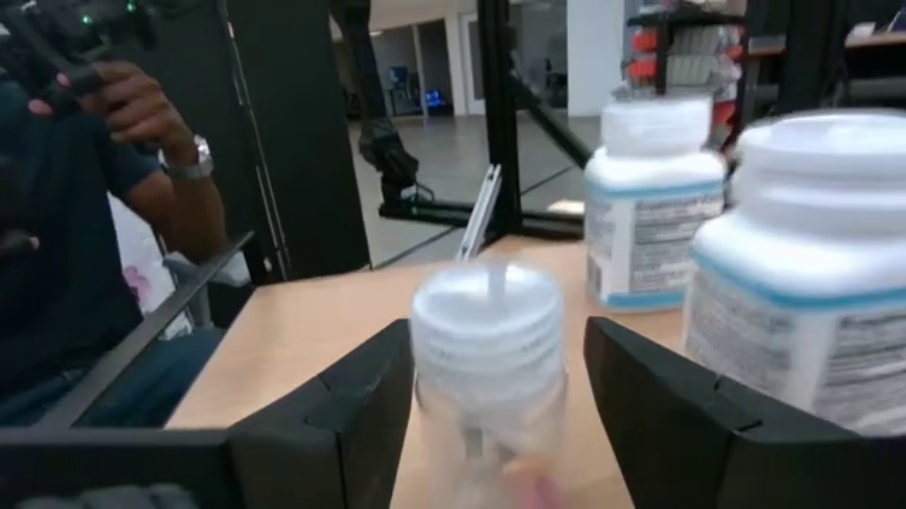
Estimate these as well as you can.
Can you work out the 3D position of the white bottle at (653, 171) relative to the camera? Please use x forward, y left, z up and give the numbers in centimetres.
(16.7, -7.3, 3.1)

